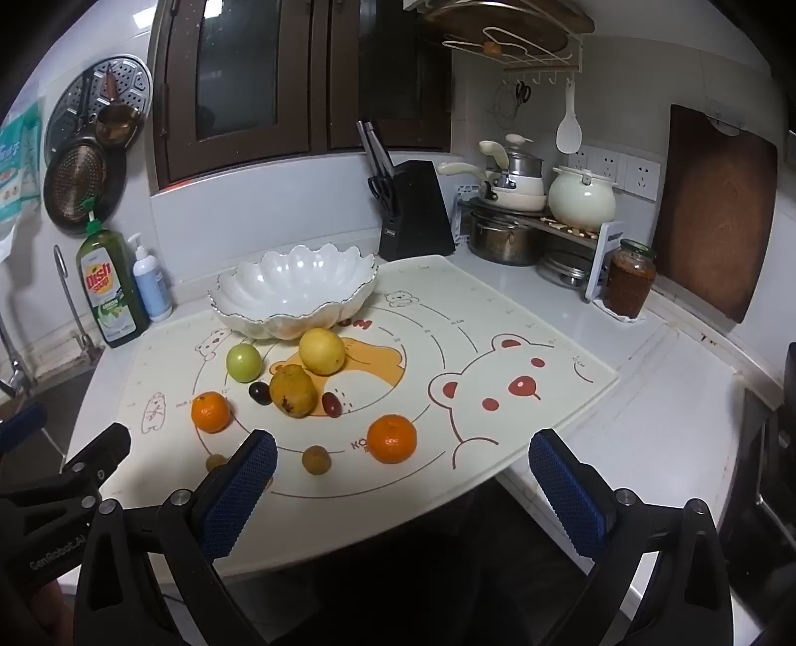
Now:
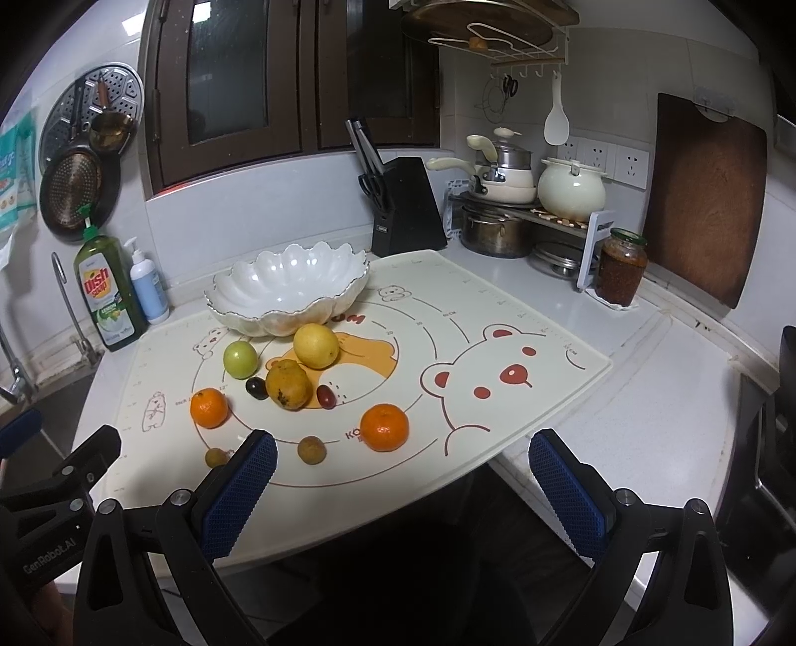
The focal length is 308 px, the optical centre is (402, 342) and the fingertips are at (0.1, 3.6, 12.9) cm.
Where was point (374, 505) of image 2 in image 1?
[379, 517]
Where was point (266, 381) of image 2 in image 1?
[271, 386]
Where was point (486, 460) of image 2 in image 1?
[494, 474]
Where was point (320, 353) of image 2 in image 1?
[326, 359]
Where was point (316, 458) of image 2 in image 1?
[320, 469]
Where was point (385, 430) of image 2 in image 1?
[393, 442]
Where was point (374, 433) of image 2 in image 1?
[381, 444]
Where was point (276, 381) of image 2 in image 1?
[281, 387]
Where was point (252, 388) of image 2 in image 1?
[256, 393]
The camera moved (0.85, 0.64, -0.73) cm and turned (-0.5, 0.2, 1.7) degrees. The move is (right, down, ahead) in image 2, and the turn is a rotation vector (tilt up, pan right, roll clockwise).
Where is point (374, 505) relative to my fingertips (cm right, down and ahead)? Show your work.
Match in image 1: (379, 517)
Lens distortion: too large to triangulate
Estimated depth ~ 23.2 cm
Right of the camera ~ -2.3 cm
Down from the camera ~ 13.7 cm
From the fingertips = (right, down, depth) - fingertips = (-2.3, 13.7, 23.2) - (0.1, 3.6, 12.9) = (-2.4, 10.1, 10.3) cm
If I closed now, would that point be between the fingertips? no
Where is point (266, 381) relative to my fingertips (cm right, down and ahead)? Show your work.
Match in image 1: (271, 386)
Lens distortion: small
Without the rotation = (271, 386) rotated by (0.5, -0.2, -1.7) degrees = (271, 387)
Disparity in y = 387 - 381 = 6 px, too small to triangulate
Estimated depth ~ 31.7 cm
Right of the camera ~ -15.0 cm
Down from the camera ~ 4.4 cm
From the fingertips = (right, down, depth) - fingertips = (-15.0, 4.4, 31.7) - (0.1, 3.6, 12.9) = (-15.1, 0.8, 18.8) cm
If I closed now, would that point be between the fingertips? no
